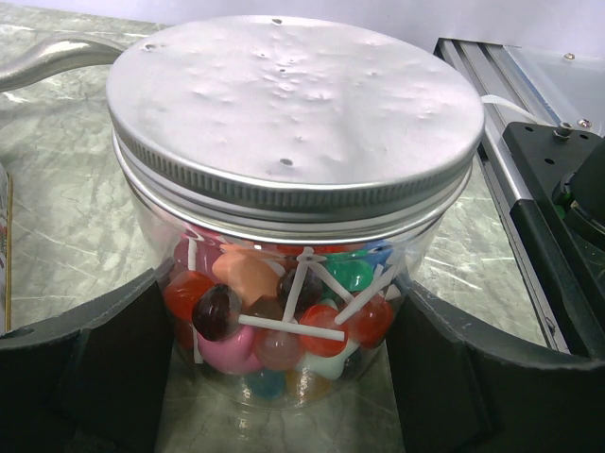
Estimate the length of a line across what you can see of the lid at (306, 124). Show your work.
Physical span ≈ 6.8 cm
Opposite edges: (111, 110), (479, 137)
Apparent span = √((479 - 111)² + (137 - 110)²) = 369 px
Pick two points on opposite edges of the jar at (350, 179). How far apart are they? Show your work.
Physical span ≈ 7.7 cm
Opposite edges: (149, 244), (479, 138)
Apparent span = √((479 - 149)² + (244 - 138)²) = 347 px
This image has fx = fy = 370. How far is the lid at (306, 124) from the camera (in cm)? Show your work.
Depth = focal length × physical span / apparent span = 370 × 6.8 / 369 = 6.8 cm
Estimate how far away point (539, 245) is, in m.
0.195
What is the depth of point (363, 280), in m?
0.081
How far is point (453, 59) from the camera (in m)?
0.368
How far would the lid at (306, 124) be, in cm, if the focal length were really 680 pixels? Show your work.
Depth = focal length × physical span / apparent span = 680 × 6.8 / 369 = 12.5 cm
